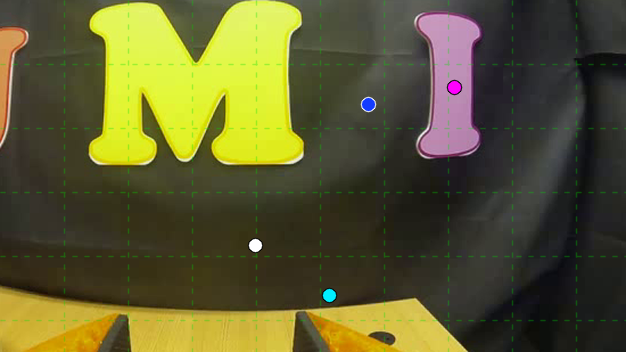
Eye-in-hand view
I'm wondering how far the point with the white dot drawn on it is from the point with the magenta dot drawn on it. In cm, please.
Best guess: 49.4 centimeters.
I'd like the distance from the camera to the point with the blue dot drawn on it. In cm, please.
Somewhere near 60.8 centimeters.
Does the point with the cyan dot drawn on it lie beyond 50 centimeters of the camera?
yes
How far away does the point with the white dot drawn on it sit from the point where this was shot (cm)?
Approximately 63.2 centimeters.
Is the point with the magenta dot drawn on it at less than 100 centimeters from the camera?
yes
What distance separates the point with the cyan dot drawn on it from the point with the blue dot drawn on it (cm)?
approx 42.4 centimeters
